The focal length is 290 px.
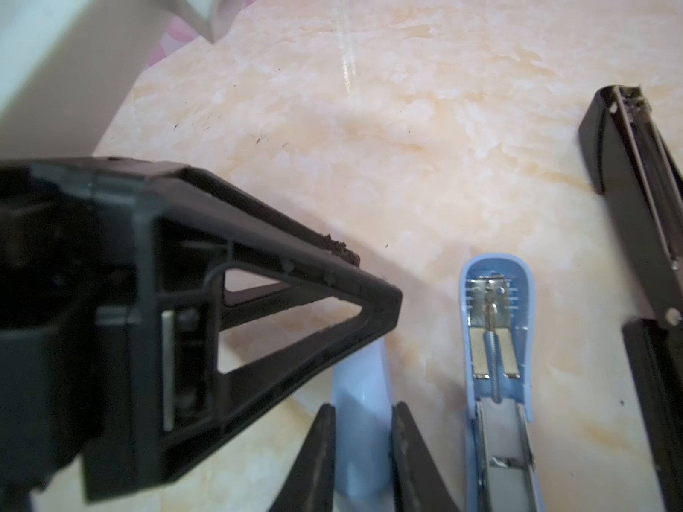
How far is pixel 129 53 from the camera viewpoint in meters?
0.078

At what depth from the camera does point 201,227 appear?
0.061 meters

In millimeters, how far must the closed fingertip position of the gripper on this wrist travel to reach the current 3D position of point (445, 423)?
49

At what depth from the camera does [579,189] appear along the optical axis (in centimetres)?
16.4

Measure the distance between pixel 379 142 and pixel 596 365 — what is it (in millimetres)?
182

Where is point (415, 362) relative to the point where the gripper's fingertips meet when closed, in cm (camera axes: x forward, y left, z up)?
(4.0, -2.9, 0.3)

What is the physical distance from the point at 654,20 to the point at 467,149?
8.95 inches

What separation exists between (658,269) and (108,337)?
188mm

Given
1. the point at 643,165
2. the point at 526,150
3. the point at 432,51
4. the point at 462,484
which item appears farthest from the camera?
the point at 432,51

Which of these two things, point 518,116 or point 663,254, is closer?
point 663,254

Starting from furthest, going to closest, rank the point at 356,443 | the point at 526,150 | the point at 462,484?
the point at 526,150 → the point at 462,484 → the point at 356,443

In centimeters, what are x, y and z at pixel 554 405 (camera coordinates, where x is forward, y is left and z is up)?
(11.5, -9.1, -6.0)

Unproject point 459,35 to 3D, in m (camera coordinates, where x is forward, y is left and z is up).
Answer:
(0.276, -0.118, 0.205)

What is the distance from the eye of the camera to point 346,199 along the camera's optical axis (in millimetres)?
196

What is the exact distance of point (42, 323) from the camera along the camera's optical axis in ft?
0.161

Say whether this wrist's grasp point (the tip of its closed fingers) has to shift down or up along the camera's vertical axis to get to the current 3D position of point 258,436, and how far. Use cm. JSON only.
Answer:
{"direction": "down", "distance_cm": 2.6}

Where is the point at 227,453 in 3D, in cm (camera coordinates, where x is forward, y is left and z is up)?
(13.3, 5.1, -8.3)

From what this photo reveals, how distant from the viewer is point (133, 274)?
0.067 meters

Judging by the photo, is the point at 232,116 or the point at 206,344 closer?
the point at 206,344

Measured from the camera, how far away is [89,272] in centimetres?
6.3

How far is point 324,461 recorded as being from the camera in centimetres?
7.0

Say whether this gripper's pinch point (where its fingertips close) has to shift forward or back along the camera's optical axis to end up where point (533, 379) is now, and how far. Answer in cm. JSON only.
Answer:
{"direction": "forward", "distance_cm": 2.7}

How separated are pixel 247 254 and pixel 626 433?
0.509 feet

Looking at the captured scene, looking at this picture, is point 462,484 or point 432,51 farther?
point 432,51

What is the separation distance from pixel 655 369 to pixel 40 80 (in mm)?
204

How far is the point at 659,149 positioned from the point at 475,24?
22.7 cm

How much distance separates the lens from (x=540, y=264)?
0.478ft
